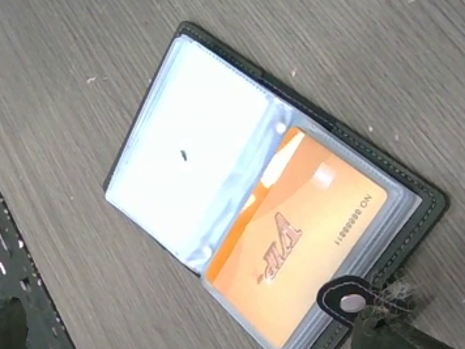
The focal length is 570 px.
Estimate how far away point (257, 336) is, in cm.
26.1
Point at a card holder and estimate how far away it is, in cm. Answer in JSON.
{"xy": [274, 164], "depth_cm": 25.0}
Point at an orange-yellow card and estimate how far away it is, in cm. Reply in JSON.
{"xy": [312, 204], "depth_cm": 23.9}
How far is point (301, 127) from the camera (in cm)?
24.2
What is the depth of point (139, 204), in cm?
29.8
